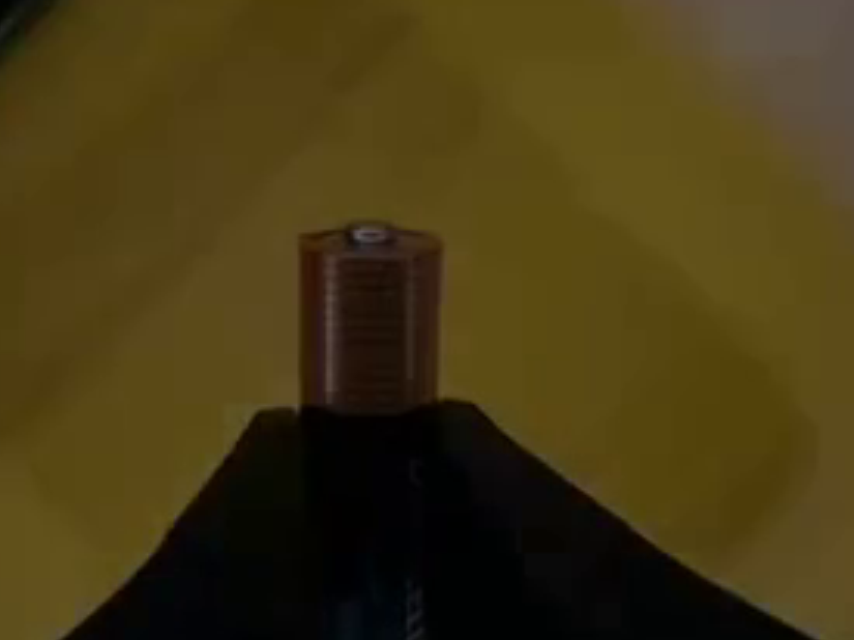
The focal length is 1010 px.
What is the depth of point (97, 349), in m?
0.184
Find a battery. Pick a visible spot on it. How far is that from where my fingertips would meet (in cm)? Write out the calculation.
Where the fingertips would meet: pixel (373, 453), depth ~ 11.0 cm
Battery: pixel (367, 333), depth ~ 10.2 cm
Ahead = object depth - fingertip depth = 10.2 - 11.0 = -0.8 cm
Right of the fingertips ~ -0.1 cm
Down from the fingertips ~ -1.3 cm
Total distance = sqrt(ahead**2 + right**2 + down**2) = sqrt((-0.8)**2 + (-0.1)**2 + (-1.3)**2) = 1.5 cm
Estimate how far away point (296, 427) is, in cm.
9.9
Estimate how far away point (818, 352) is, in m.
0.170
